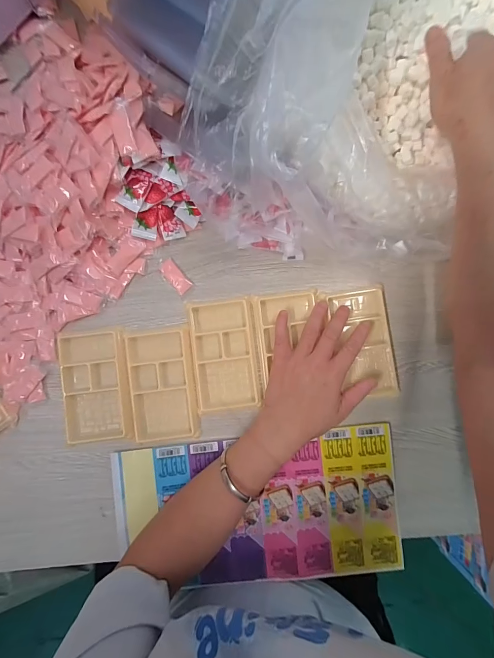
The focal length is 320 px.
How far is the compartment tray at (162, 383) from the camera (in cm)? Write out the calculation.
Opposite edges: (156, 330), (170, 442)
Actual size: about 13.3 cm
Size in pixels = sqrt((170 - 156)^2 + (442 - 330)^2) = 113 px
Depth = focal length * actual size / size in pixels = 320 * 13.3 / 113 = 37.7 cm
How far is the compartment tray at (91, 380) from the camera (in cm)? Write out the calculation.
Opposite edges: (89, 332), (100, 441)
Actual size: about 13.0 cm
Size in pixels = sqrt((100 - 89)^2 + (441 - 332)^2) = 110 px
Depth = focal length * actual size / size in pixels = 320 * 13.0 / 110 = 37.8 cm
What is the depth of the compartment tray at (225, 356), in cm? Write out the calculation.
Opposite edges: (218, 301), (232, 411)
Actual size: about 13.4 cm
Size in pixels = sqrt((232 - 218)^2 + (411 - 301)^2) = 111 px
Depth = focal length * actual size / size in pixels = 320 * 13.4 / 111 = 38.6 cm
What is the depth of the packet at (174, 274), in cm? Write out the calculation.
Opposite edges: (162, 261), (187, 291)
Actual size: about 4.8 cm
Size in pixels = sqrt((187 - 162)^2 + (291 - 261)^2) = 39 px
Depth = focal length * actual size / size in pixels = 320 * 4.8 / 39 = 39.4 cm
